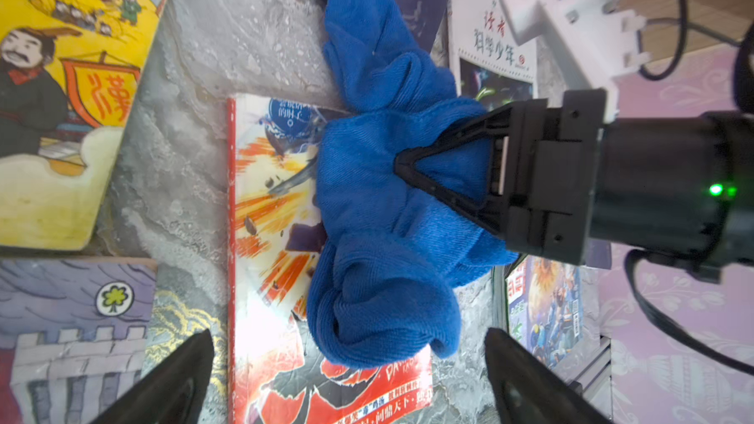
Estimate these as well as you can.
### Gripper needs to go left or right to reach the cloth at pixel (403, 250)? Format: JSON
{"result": "right"}

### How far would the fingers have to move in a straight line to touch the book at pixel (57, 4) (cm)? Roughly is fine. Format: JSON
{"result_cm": 17}

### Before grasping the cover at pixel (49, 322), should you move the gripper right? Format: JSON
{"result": false}

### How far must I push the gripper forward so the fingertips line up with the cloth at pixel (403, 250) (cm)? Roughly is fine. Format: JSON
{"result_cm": 6}

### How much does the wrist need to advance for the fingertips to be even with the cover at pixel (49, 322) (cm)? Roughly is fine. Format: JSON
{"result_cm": 1}

